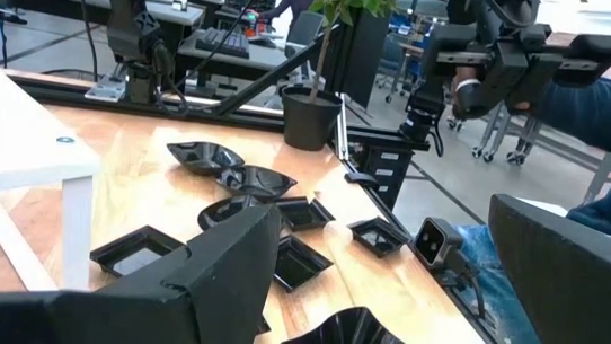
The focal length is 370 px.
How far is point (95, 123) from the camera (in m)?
0.570
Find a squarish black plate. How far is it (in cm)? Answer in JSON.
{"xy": [248, 179], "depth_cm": 47.8}
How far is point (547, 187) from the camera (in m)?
3.077
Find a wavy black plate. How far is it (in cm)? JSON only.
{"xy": [205, 158], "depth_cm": 51.2}
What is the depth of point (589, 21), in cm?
410.8
